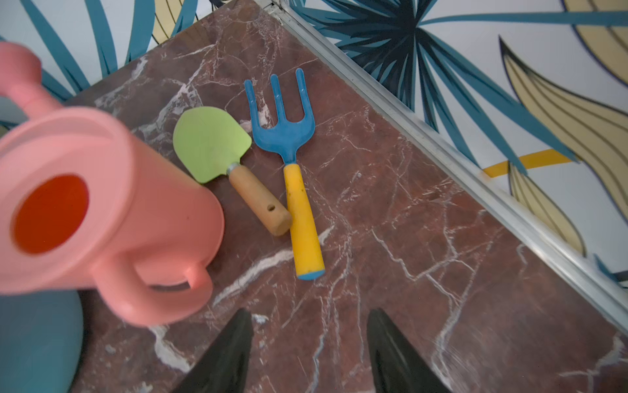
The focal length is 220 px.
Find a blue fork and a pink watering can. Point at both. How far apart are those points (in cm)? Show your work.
Blue fork: pixel (280, 140), depth ≈ 24.4 cm
Pink watering can: pixel (110, 223), depth ≈ 10.8 cm
Gap in the image plane ≈ 9.5 cm
Depth gap = 24.4 − 10.8 = 13.6 cm
Straight-line distance = √(gap in the image plane² + depth gap²) = √(9.5² + 13.6²) = 16.6 cm
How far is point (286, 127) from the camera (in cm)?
25.1
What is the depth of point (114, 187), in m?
0.112
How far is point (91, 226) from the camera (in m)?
0.107
